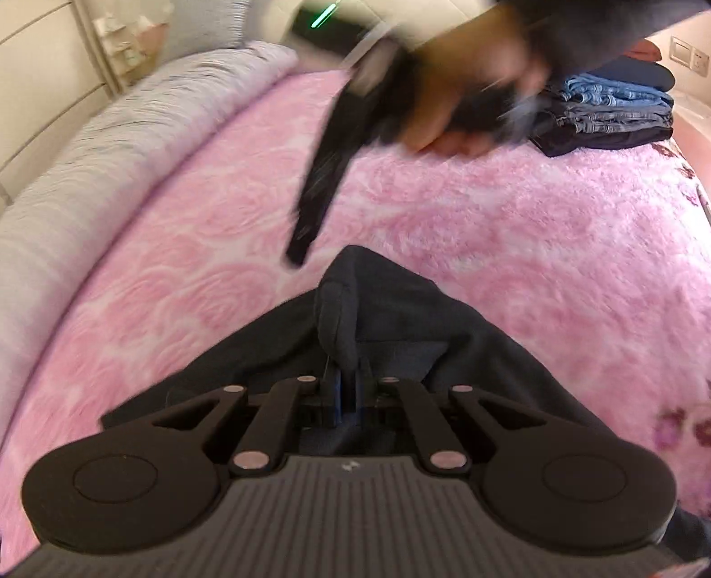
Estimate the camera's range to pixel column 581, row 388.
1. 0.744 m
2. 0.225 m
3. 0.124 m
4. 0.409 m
2.
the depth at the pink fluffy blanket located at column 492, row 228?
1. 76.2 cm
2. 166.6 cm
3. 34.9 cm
3.
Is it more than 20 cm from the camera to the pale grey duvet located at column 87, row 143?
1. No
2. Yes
2.
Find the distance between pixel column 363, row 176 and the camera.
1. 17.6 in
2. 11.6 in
1.
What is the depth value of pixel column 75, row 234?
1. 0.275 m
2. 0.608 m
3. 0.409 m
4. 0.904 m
3.
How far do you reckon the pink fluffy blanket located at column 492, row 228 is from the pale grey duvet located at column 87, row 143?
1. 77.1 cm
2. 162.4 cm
1.
